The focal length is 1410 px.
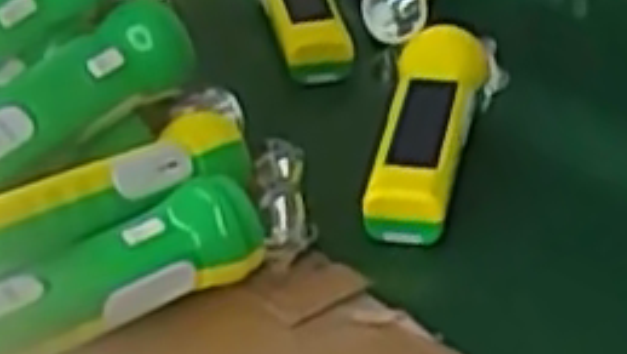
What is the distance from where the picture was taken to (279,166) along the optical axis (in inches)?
28.81

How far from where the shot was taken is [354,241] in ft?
2.400

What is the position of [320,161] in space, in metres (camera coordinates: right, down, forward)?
(0.005, -0.010, 0.920)

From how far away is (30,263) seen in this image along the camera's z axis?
619 mm

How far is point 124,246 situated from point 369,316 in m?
0.117

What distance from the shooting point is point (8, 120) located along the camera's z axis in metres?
0.651

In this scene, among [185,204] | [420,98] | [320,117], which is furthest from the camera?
[320,117]

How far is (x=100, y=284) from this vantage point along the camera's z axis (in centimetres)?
62.7

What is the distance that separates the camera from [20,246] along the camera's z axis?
61.6 centimetres

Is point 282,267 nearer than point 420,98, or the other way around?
point 282,267

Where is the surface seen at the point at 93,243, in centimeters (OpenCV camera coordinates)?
(-9.9, 3.0, 63.2)

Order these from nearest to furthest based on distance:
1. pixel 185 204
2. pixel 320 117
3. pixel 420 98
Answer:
pixel 185 204, pixel 420 98, pixel 320 117

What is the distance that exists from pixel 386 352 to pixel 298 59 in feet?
0.947

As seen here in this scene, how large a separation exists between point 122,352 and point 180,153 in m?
0.106

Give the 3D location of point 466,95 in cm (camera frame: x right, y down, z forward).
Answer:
(8.5, -4.5, 79.1)

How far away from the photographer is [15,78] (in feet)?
2.239

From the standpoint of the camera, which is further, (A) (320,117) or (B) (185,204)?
(A) (320,117)

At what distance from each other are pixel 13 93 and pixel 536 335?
0.343 meters

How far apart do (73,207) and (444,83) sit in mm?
239

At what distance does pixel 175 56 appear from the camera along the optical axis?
2.372 ft

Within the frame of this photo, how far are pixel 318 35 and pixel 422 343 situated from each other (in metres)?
0.296

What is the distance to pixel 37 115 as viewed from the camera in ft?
2.182
